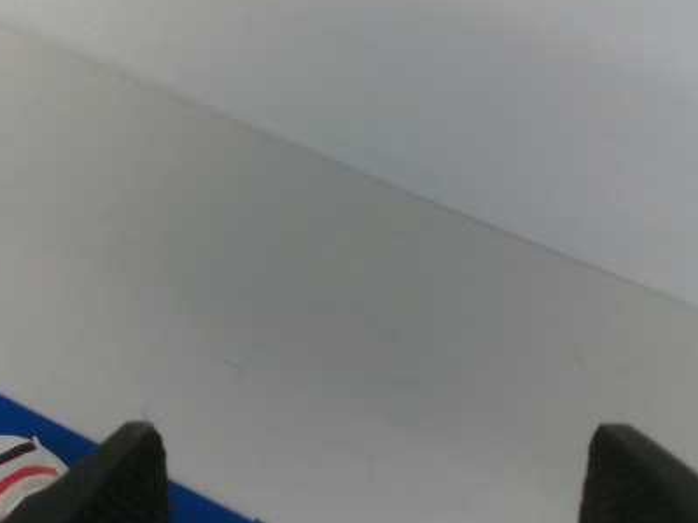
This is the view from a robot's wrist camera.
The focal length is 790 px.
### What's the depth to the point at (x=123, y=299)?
Roughly 514 mm.

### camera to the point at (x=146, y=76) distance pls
Roughly 669 mm.

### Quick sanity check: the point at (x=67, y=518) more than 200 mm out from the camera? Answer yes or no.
No.

